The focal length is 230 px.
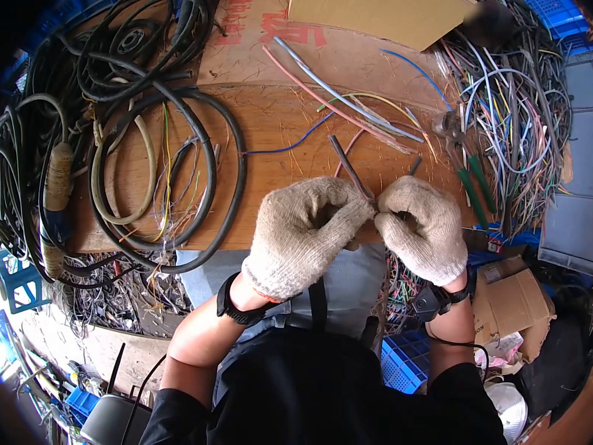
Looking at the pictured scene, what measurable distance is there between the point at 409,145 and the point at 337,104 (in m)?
0.11

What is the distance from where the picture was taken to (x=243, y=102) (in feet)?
0.75

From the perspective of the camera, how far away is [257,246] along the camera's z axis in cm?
19.6

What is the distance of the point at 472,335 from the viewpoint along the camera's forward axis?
0.864 ft

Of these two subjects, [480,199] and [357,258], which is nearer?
[480,199]

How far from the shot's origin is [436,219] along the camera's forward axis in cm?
17.5

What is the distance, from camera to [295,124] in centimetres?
24.0

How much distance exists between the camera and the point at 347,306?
41.7 centimetres

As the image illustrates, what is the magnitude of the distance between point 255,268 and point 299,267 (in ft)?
0.14

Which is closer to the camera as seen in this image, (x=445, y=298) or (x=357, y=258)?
(x=445, y=298)

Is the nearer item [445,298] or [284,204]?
[284,204]

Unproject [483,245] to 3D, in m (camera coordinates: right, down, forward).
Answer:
(1.231, 0.146, 1.122)

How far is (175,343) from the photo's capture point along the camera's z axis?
0.27m

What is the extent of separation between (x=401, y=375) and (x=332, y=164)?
1.00 meters

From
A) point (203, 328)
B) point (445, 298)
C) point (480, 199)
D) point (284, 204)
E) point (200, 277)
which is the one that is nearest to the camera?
point (284, 204)

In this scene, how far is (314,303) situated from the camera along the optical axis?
40.0 cm

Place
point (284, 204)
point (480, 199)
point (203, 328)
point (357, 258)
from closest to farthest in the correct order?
point (284, 204)
point (203, 328)
point (480, 199)
point (357, 258)

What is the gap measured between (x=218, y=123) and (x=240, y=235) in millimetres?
128

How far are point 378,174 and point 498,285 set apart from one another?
94.7cm

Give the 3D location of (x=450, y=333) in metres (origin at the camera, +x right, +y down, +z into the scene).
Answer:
(0.240, 0.177, 0.268)

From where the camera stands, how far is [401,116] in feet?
0.83

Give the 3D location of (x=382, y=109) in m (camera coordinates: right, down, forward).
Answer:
(0.107, -0.145, 0.250)

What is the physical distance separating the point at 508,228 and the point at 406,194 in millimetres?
345
